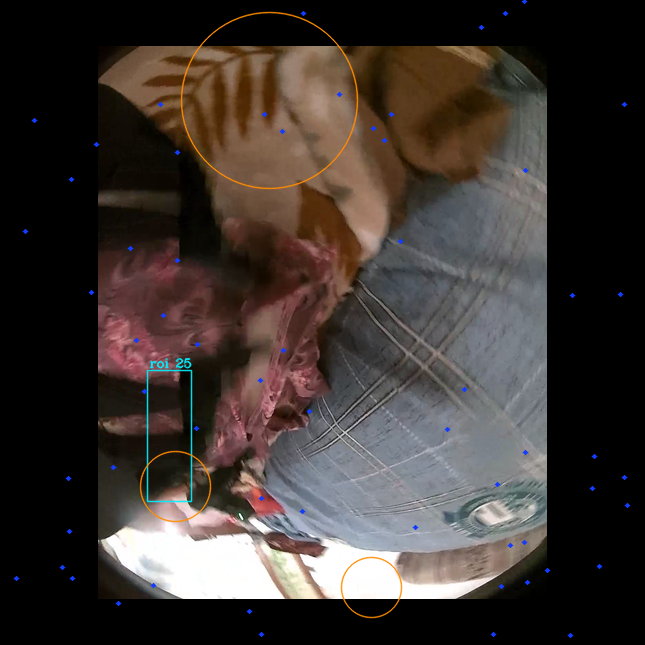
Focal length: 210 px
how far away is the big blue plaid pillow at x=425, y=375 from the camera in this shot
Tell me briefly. Close to 15cm.
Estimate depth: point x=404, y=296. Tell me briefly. Depth: 15cm.
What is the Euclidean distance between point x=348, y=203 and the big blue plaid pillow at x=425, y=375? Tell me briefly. Roughly 14cm in a straight line.
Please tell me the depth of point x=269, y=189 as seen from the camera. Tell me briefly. 10cm from the camera.
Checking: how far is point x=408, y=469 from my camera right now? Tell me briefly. Estimated at 17cm.
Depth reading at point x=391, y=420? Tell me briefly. About 18cm.
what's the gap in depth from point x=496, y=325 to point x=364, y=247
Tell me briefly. Estimated 4cm.
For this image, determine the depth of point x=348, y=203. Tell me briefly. Looks like 12cm.
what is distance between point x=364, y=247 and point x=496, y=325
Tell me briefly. I'd say 11cm.
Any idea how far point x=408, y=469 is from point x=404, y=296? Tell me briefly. Estimated: 19cm.
